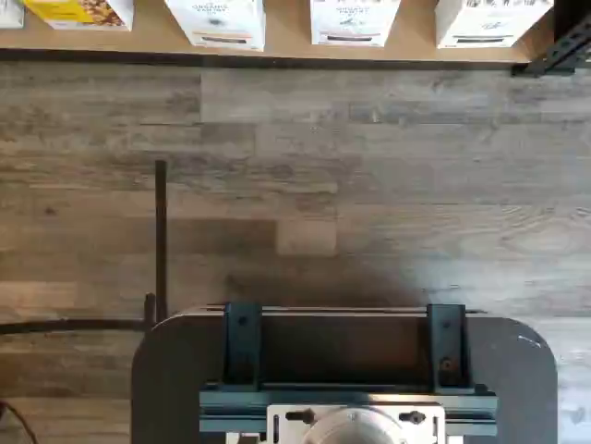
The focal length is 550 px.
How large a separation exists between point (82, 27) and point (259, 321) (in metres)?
0.601

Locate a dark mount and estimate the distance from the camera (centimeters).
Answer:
(447, 347), 63.4 centimeters

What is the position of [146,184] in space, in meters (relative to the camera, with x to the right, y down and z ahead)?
(-0.282, -0.085, 1.001)

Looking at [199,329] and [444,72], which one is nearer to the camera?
[199,329]

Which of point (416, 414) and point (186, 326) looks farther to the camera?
point (186, 326)

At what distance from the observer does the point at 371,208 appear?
0.990m

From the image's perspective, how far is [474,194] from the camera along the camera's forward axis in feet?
3.242

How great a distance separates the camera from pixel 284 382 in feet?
2.176

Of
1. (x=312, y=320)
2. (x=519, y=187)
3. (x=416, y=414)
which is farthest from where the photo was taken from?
(x=519, y=187)

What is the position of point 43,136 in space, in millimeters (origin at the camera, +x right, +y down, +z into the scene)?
(-465, -171, 1006)

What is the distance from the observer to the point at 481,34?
2.768 feet

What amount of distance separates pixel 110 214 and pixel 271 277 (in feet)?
1.020

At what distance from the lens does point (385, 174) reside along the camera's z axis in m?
0.990

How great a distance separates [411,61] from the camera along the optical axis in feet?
3.079

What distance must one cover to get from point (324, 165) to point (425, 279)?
10.68 inches

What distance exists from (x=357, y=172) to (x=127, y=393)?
570 mm

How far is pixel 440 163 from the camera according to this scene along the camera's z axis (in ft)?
3.245

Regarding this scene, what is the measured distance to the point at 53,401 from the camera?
3.297ft
